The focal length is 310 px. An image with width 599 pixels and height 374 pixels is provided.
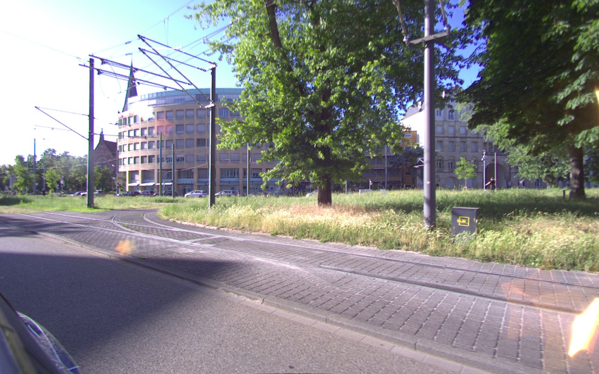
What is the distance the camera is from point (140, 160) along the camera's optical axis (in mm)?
79929

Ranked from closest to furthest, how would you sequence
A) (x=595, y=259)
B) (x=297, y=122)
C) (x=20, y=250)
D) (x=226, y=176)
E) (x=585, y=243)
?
1. (x=595, y=259)
2. (x=585, y=243)
3. (x=20, y=250)
4. (x=297, y=122)
5. (x=226, y=176)

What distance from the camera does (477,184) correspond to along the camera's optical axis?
73001 mm

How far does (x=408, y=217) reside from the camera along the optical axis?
29.8 feet

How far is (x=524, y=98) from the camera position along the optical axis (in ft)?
30.2

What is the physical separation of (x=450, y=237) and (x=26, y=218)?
21.5 metres

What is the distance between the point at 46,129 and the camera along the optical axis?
71.2ft

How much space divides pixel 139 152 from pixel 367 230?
83336 millimetres

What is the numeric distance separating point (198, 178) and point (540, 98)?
72280 millimetres

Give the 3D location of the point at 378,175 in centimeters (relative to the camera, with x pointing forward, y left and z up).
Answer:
(1380, -369, 48)

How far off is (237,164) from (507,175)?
212ft

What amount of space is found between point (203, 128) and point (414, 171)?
50.2 meters

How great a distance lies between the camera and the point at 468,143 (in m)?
72.8

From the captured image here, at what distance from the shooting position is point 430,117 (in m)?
8.01

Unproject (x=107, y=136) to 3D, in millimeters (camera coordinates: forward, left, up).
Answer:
(24172, 14542, 3745)

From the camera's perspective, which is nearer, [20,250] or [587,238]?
[587,238]

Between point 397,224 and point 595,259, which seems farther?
point 397,224

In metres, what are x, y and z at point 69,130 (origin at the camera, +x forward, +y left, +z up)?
(22.74, 16.47, 3.92)

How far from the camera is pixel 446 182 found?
72.4m

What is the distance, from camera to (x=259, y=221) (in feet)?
36.8

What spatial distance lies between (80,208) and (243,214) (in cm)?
2009

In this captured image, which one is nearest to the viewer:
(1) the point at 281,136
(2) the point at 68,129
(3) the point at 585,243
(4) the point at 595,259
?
(4) the point at 595,259

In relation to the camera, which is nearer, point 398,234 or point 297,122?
point 398,234
